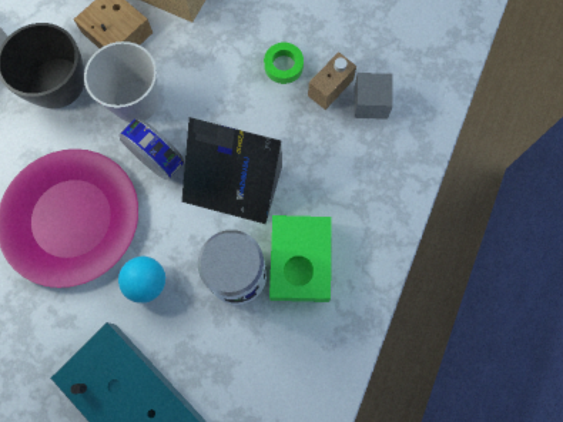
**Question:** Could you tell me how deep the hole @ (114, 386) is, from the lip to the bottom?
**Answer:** 0.4 cm

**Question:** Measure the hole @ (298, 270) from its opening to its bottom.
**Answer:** 2.2 cm

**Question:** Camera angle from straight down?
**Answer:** 13°

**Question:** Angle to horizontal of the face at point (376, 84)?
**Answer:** 0°

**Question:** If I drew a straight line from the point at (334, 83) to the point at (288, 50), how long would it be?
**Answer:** 9.1 cm

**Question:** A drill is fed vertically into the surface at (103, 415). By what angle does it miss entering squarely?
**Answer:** 0°

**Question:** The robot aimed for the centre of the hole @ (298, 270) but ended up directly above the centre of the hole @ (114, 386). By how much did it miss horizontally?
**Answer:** 25.0 cm

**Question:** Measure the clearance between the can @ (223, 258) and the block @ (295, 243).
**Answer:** 0.6 cm

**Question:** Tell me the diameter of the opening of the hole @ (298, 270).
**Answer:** 3.7 cm

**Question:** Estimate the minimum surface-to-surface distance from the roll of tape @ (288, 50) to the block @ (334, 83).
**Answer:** 2.8 cm

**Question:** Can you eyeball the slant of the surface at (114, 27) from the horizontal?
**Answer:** 0°

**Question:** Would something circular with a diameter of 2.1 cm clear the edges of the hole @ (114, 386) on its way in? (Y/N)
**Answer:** N

